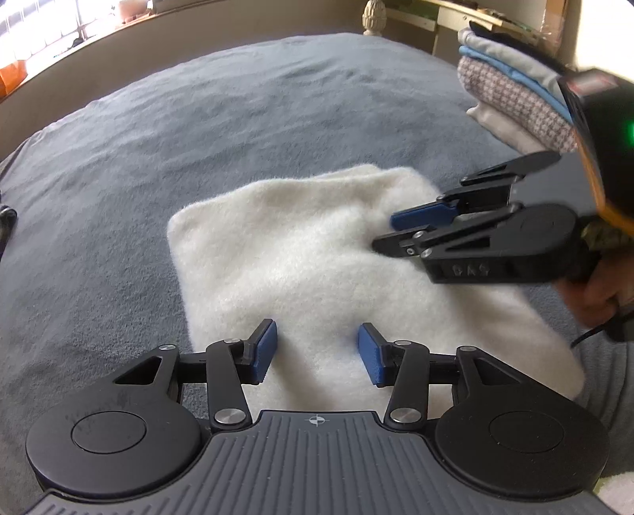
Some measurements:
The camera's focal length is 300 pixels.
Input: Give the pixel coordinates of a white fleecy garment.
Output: (300, 253)
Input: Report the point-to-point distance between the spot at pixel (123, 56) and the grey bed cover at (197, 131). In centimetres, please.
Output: That's roughly 115.5 cm.
